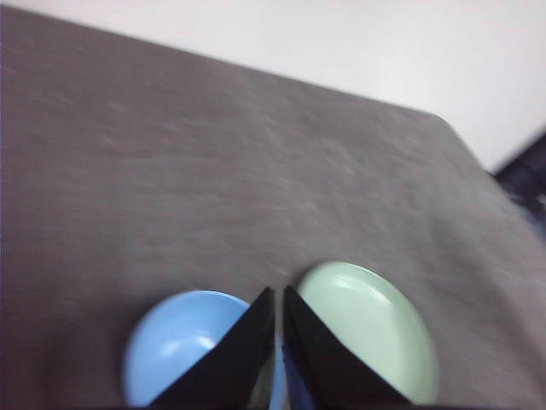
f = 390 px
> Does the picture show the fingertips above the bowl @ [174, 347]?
yes
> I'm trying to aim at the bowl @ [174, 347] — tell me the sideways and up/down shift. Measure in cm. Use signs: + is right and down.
-9.9, 18.1
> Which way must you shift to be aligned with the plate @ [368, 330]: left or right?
right
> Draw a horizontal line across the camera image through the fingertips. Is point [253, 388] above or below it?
below
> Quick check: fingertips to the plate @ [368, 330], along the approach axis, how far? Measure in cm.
31.0
